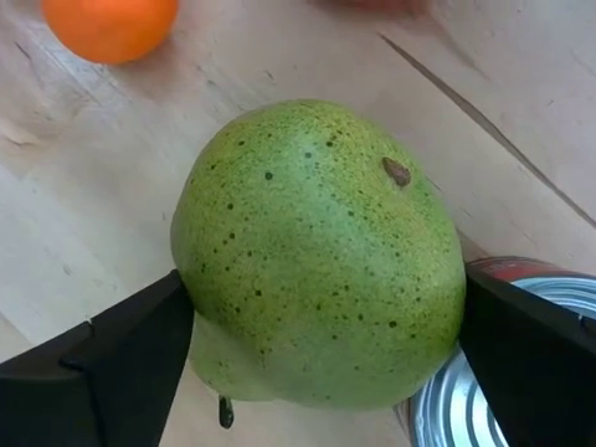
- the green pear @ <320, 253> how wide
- 63mm.
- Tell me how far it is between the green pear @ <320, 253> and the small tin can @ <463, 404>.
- 73mm.
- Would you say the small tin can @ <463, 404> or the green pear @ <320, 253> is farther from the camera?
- The small tin can.
